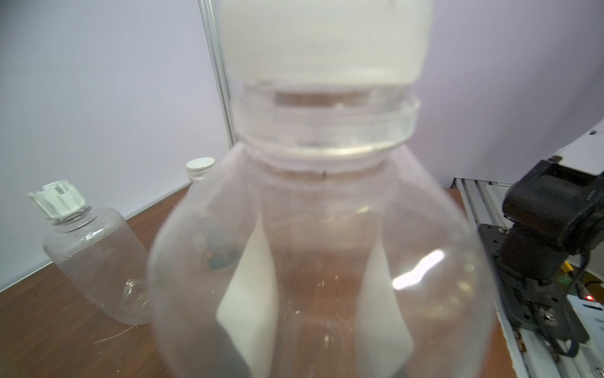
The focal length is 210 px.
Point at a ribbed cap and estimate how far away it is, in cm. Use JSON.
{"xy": [57, 199], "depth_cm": 20.7}
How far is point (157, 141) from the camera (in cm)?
52.9
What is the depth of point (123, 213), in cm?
50.0
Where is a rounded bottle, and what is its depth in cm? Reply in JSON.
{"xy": [98, 259], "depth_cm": 23.0}
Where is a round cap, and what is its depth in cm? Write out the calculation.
Pixel: (200, 166)
Edges: (187, 174), (215, 160)
Apparent size = sqrt((215 - 187)**2 + (174 - 160)**2) = 31 px
Actual size ~ 4.0 cm
Depth = focal length * actual size / apparent size = 210 * 4.0 / 31 = 27.1 cm
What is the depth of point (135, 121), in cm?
47.8
